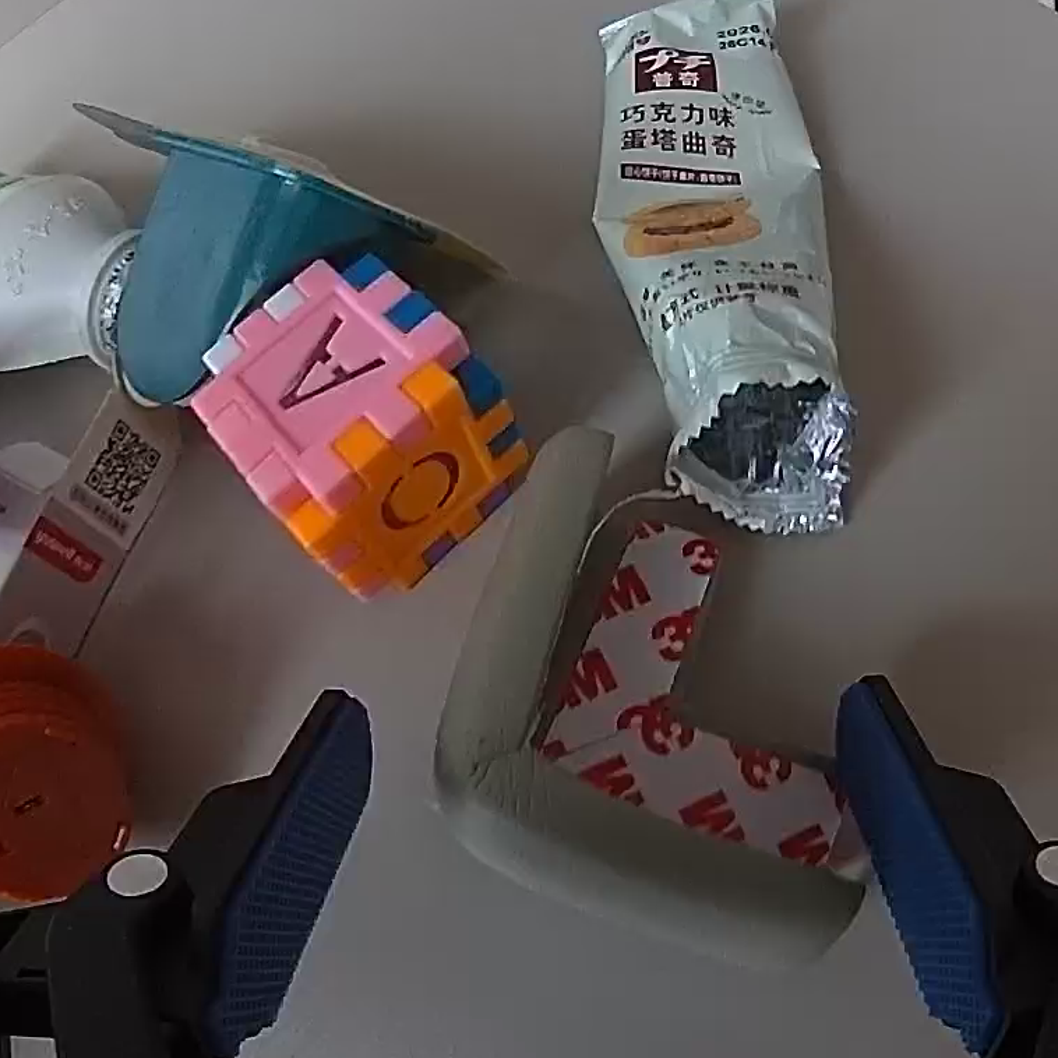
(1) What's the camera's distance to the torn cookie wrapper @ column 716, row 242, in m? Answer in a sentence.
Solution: The camera is separated from the torn cookie wrapper @ column 716, row 242 by 0.143 metres.
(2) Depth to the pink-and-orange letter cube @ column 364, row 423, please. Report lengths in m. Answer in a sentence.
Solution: The range from the camera to the pink-and-orange letter cube @ column 364, row 423 is 0.121 metres.
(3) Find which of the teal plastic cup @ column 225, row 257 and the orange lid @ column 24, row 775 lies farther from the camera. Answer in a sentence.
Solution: Of the two, the teal plastic cup @ column 225, row 257 and the orange lid @ column 24, row 775, the farther is the teal plastic cup.
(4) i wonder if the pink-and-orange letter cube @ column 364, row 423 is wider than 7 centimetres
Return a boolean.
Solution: False
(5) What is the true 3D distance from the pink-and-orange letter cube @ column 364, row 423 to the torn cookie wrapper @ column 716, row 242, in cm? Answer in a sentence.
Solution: A straight line from the pink-and-orange letter cube @ column 364, row 423 to the torn cookie wrapper @ column 716, row 242 would be 6.7 centimetres long.
